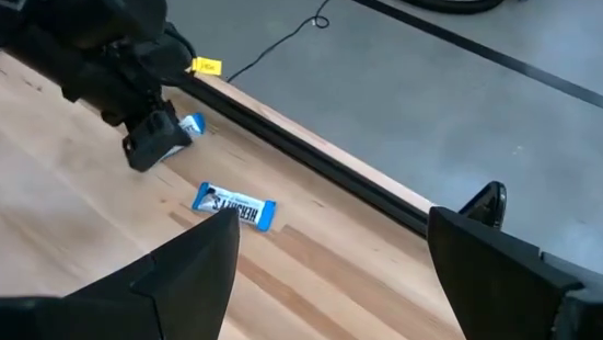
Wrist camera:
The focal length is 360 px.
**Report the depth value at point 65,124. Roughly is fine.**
Roughly 0.47 m.

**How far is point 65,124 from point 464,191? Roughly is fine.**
Roughly 1.29 m.

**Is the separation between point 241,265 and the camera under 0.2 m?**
No.

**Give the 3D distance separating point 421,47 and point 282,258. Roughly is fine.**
Roughly 1.58 m.

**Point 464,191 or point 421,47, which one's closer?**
Point 464,191.

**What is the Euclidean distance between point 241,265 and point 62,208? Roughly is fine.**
Roughly 0.22 m.

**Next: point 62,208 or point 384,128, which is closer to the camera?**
Point 62,208.

